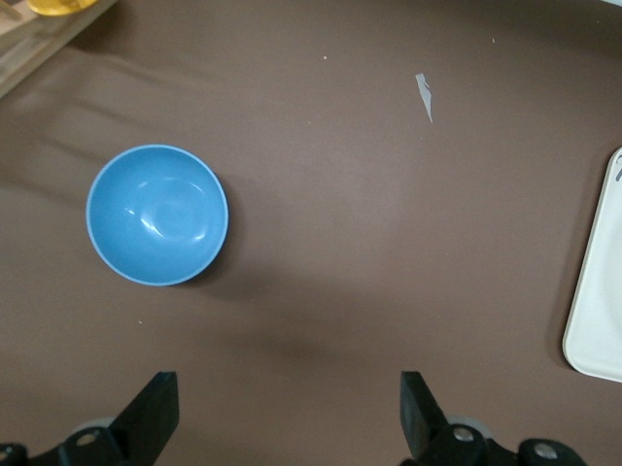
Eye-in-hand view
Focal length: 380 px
the point at (112, 372) depth estimate (cm): 41.6
nearer of the point at (126, 153) and the point at (547, 272): point at (126, 153)
the point at (426, 21) depth estimate (cm): 40.6
the point at (287, 213) depth (cm): 41.1
the point at (410, 419) z distance from camera (cm): 13.2
depth to the point at (130, 338) (cm): 41.5
